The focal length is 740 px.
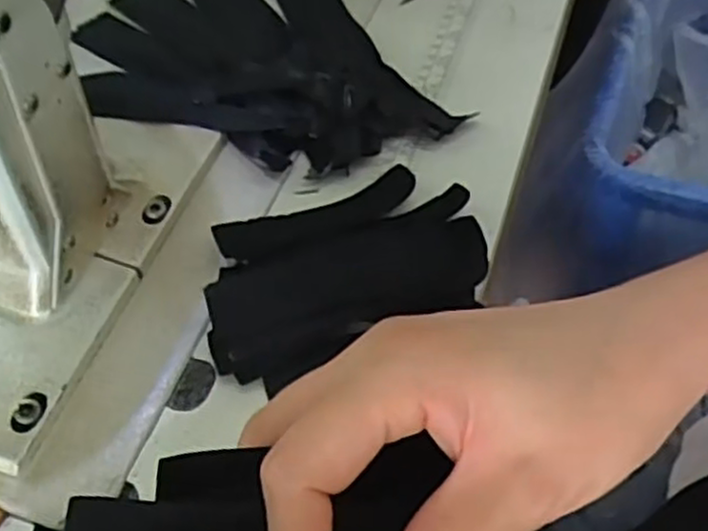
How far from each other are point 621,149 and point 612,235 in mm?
260

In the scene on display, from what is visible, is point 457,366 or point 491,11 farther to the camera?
point 491,11

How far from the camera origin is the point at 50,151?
0.279 meters

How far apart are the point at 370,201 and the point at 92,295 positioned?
0.140m

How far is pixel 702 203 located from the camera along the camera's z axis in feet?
1.965

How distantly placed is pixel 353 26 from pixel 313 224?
0.513 feet

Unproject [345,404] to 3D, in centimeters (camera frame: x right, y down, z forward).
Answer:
(-0.2, 3.5, 18.3)

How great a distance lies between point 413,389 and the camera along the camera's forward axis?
0.601ft

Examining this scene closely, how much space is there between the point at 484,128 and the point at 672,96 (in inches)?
27.30

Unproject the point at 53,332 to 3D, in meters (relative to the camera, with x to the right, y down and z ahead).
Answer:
(-0.130, 0.029, 0.318)

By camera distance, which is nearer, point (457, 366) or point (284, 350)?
point (457, 366)

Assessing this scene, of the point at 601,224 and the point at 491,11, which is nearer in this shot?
the point at 491,11

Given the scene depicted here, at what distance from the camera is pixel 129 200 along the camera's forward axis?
35.7 cm

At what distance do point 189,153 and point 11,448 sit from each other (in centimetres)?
16.9

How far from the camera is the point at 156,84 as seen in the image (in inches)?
15.99

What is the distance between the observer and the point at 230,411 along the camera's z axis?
309mm

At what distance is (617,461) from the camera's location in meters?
0.195

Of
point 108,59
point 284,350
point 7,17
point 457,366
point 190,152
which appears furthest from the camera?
point 108,59

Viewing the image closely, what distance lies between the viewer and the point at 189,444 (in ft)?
0.996

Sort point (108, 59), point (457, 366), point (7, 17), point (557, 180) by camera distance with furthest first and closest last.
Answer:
point (557, 180), point (108, 59), point (7, 17), point (457, 366)

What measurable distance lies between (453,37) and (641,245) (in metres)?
0.316

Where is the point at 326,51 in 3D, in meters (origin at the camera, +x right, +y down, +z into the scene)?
(-0.016, -0.122, 0.424)

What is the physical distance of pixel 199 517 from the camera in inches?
7.43
